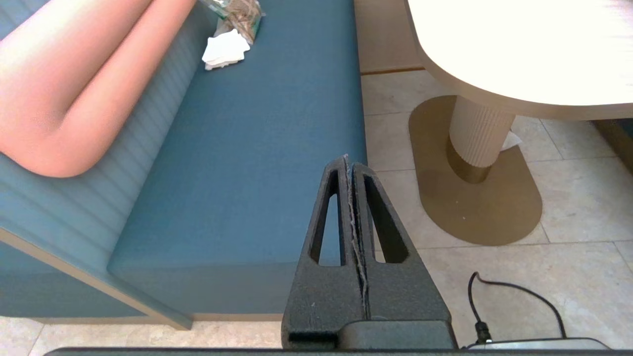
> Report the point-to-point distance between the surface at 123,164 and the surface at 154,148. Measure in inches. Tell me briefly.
It comes to 4.6 inches.
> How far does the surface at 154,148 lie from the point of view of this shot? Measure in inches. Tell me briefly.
33.2 inches, roughly.
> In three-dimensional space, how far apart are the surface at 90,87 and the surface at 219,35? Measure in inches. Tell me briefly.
Straight line: 24.1 inches.
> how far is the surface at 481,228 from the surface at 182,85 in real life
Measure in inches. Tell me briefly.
Close to 43.3 inches.
